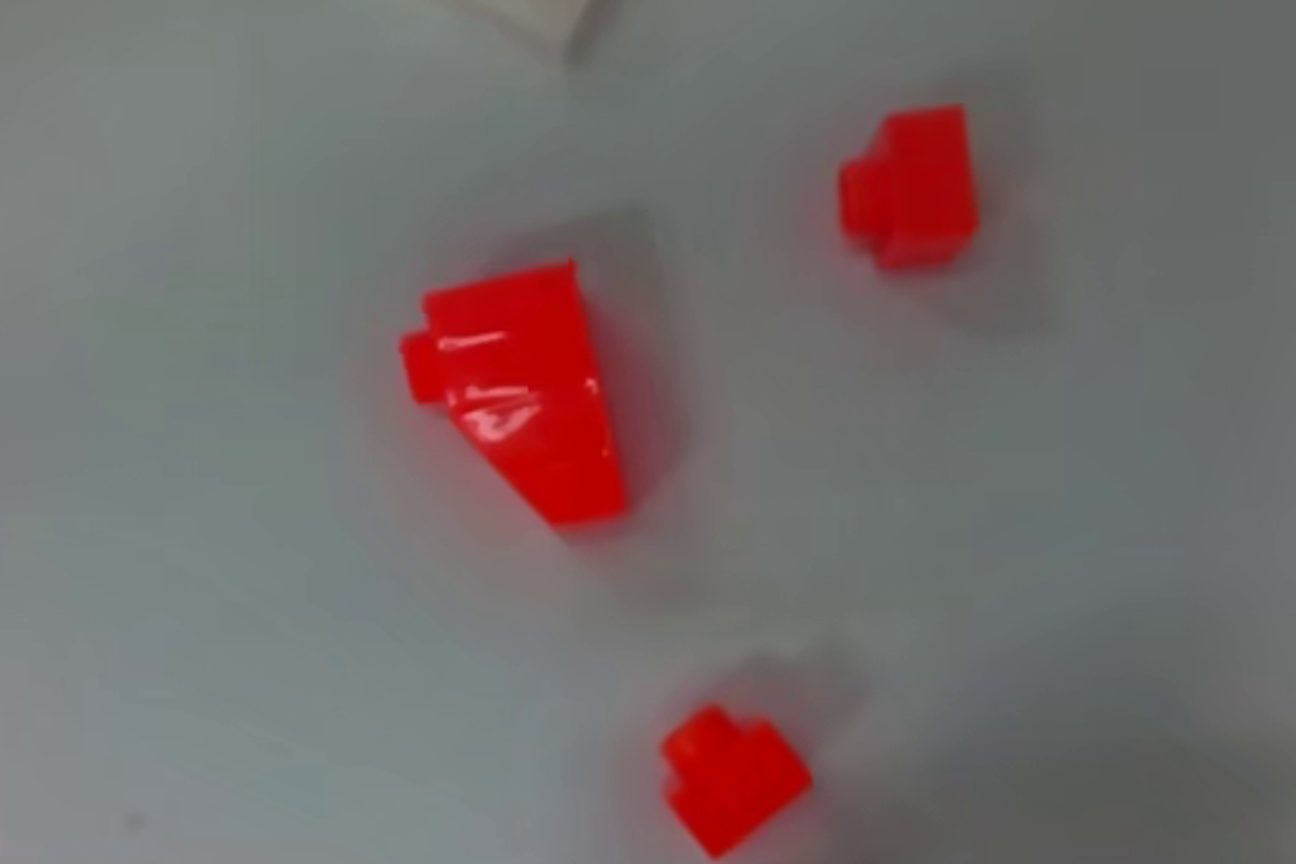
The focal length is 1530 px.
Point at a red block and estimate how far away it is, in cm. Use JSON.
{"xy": [501, 354], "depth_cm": 18.5}
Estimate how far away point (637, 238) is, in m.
0.199
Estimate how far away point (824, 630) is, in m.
0.193
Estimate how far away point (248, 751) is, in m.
0.196
